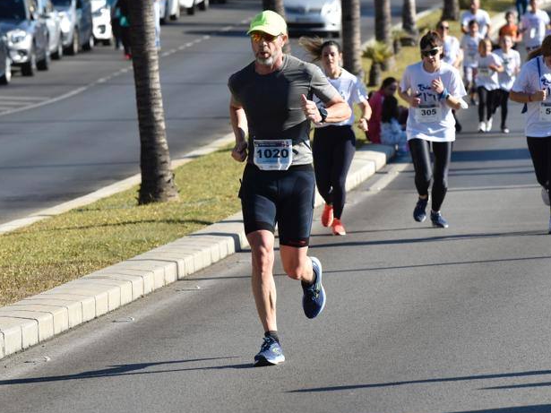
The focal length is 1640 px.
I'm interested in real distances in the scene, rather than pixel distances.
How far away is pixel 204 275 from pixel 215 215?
118 inches

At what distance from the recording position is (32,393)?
8777 mm

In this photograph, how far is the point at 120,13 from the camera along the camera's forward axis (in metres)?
40.5

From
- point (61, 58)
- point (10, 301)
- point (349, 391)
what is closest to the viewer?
point (349, 391)

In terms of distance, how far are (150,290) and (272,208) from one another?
310 cm

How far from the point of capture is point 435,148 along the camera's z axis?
1535 cm

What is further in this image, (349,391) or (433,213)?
(433,213)

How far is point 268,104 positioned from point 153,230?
6.01 metres

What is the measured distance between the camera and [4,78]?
3694 centimetres

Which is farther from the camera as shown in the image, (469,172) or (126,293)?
(469,172)

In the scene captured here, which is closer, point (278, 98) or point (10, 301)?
point (278, 98)

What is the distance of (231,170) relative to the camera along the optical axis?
2096cm

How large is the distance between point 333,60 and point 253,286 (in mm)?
6187

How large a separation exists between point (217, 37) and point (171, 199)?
28947 millimetres

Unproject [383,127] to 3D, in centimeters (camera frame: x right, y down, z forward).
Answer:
(154, -113, 2351)

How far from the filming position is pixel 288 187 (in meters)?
9.42

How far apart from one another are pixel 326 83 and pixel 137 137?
688 inches

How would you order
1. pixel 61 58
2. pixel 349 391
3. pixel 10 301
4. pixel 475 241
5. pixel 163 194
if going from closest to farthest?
pixel 349 391
pixel 10 301
pixel 475 241
pixel 163 194
pixel 61 58

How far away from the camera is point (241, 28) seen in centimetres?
4893

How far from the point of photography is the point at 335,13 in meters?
45.7

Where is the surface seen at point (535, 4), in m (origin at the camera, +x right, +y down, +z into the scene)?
(4.73, -3.68, 29.76)

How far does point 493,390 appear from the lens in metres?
8.41

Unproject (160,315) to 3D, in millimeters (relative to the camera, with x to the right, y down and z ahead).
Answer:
(-785, 749, 11252)
